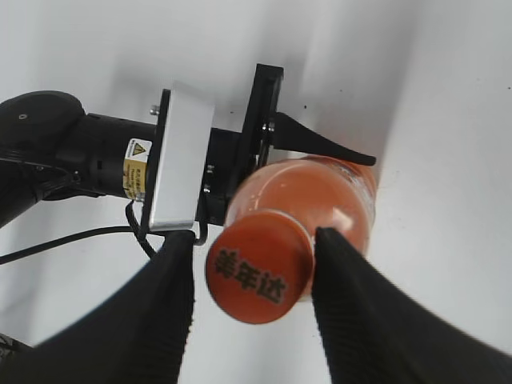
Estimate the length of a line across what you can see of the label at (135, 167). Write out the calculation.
Real size ~ 5.0 cm
Edge pixels: (131, 198), (139, 139)
Size in the image = sqrt((139 - 131)**2 + (198 - 139)**2) = 60 px
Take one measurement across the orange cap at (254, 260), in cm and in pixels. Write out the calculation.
Real size ~ 2.8 cm
Edge pixels: (221, 233), (298, 298)
Size in the image = sqrt((298 - 221)**2 + (298 - 233)**2) = 101 px
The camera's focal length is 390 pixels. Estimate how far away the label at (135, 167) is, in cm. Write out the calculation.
Depth = focal length * real size / size in the image = 390 * 5.0 / 60 = 32.5 cm
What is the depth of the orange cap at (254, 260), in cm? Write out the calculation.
Depth = focal length * real size / size in the image = 390 * 2.8 / 101 = 10.8 cm
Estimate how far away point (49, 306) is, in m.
0.50
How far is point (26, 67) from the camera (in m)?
0.47
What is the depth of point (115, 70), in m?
0.44
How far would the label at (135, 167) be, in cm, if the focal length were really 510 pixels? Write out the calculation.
Depth = focal length * real size / size in the image = 510 * 5.0 / 60 = 42.5 cm
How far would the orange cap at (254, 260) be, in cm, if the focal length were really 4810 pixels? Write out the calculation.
Depth = focal length * real size / size in the image = 4810 * 2.8 / 101 = 133.3 cm
